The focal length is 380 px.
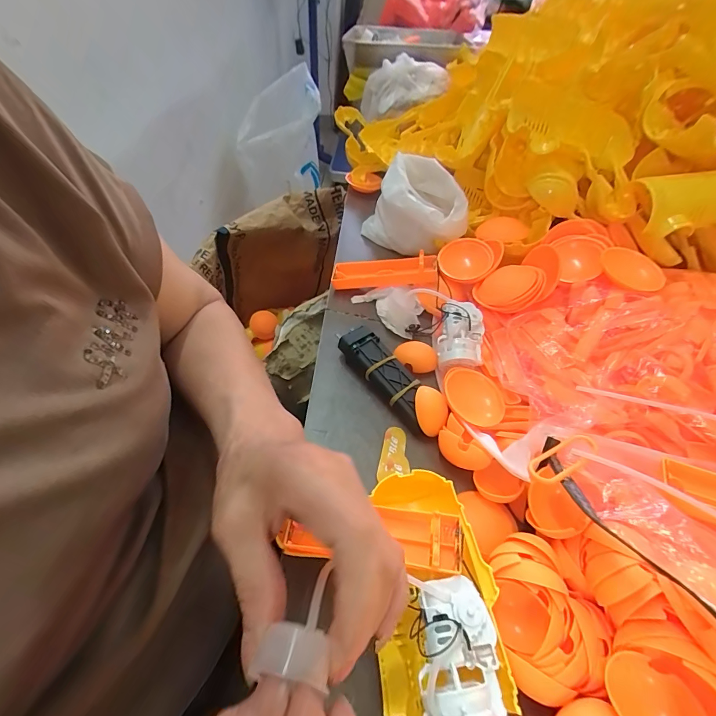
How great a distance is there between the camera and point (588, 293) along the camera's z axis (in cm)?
33.7

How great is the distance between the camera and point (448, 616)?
0.21m

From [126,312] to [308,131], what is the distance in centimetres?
139.0

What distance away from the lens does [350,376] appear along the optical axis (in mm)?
350

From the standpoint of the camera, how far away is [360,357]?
33.9 centimetres

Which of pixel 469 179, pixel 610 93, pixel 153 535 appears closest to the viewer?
pixel 153 535

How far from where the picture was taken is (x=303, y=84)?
1.30 m

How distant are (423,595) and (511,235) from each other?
0.37 m

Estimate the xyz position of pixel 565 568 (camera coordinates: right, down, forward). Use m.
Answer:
(0.132, 0.135, 0.241)

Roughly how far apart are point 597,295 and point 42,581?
41.1cm

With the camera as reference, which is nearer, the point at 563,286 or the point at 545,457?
the point at 545,457

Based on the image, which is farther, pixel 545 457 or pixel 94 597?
pixel 545 457

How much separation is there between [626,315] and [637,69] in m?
0.25

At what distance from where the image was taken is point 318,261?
33.54 inches

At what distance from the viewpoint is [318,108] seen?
4.325 feet

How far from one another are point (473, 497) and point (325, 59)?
2.25m

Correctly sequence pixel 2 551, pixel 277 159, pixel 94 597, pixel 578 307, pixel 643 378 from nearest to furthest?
pixel 2 551 → pixel 94 597 → pixel 643 378 → pixel 578 307 → pixel 277 159

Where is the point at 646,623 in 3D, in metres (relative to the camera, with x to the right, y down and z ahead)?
(0.150, 0.138, 0.196)

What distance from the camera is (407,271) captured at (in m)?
0.40

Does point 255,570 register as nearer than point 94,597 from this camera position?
Yes

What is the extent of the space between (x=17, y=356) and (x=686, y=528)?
0.34 meters

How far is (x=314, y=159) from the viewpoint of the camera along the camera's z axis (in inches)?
57.91

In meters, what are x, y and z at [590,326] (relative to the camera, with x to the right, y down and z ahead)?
(0.203, -0.028, 0.328)
